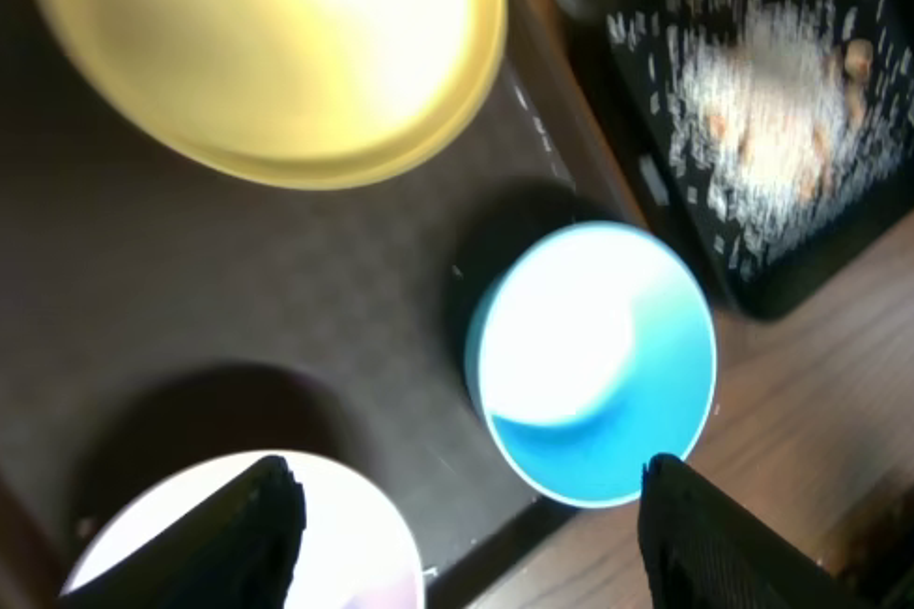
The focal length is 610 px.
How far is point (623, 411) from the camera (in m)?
0.295
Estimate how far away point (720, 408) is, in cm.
34.2
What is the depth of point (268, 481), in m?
0.089
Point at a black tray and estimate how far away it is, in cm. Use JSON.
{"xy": [769, 283], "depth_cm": 35.2}
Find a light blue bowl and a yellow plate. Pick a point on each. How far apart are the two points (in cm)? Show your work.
Light blue bowl: at (591, 355), depth: about 29.7 cm
Yellow plate: at (296, 51), depth: about 25.9 cm
Difference across the image: about 19.1 cm
Depth difference = 29.7 - 25.9 = 3.8 cm
Distance = sqrt(difference across the image^2 + depth difference^2) = sqrt(19.1^2 + 3.8^2) = 19.5 cm
